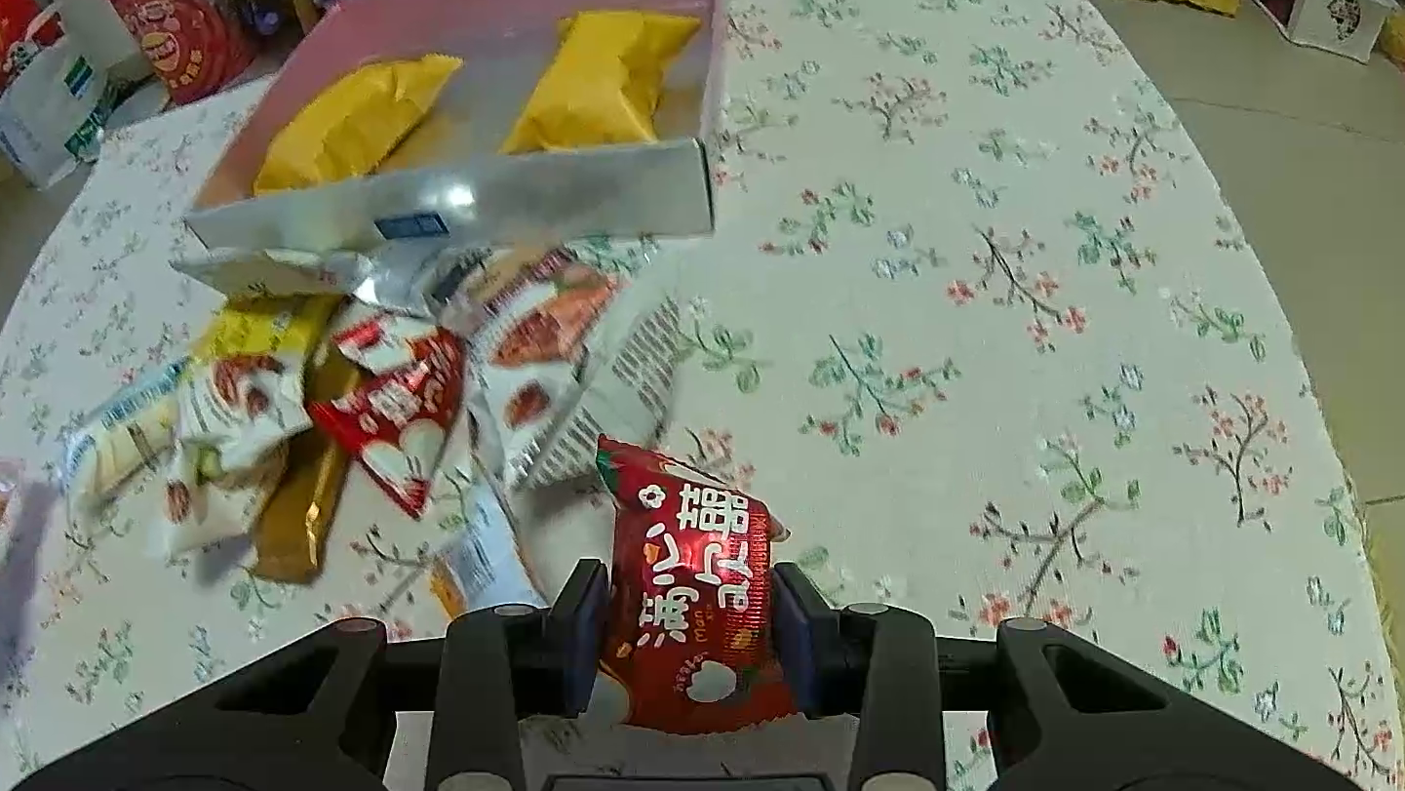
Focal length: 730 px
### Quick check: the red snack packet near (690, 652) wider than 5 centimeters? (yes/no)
no

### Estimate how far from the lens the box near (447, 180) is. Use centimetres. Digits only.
25.5

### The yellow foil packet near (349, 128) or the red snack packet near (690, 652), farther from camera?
yellow foil packet

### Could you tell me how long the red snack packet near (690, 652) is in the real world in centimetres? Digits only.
5.3

